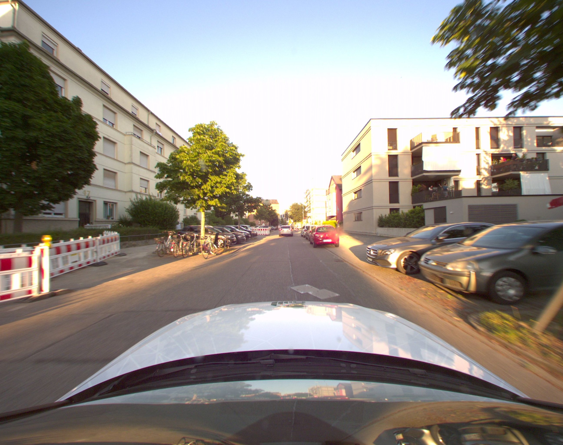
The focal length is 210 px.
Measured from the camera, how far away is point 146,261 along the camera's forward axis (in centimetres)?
929

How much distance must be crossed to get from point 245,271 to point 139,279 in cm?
327

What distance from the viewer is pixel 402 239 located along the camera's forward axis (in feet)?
23.0

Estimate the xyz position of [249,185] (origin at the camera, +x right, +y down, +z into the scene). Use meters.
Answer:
(-3.96, -3.82, 22.89)

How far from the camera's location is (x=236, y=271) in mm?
7307

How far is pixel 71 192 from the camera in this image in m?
11.1

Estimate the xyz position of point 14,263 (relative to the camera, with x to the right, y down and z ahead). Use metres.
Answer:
(-5.84, 0.91, 4.54)

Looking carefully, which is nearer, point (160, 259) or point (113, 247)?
point (160, 259)

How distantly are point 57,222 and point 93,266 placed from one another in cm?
1222

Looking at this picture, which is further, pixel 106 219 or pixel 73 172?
pixel 106 219

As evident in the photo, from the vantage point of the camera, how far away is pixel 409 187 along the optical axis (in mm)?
22893

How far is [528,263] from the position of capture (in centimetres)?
386

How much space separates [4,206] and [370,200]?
87.4 ft

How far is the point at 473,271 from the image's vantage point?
4.01 meters

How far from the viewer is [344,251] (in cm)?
1144

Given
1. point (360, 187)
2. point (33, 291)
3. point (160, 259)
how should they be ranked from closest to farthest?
point (33, 291)
point (160, 259)
point (360, 187)

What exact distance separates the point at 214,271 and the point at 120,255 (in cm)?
614

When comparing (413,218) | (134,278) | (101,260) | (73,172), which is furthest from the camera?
(413,218)

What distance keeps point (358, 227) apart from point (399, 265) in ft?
74.1

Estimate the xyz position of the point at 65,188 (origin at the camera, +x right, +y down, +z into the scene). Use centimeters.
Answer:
(-1128, -168, 1081)

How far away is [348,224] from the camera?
3185cm

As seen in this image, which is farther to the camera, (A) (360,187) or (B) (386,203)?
(A) (360,187)

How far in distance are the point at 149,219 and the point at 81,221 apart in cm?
491
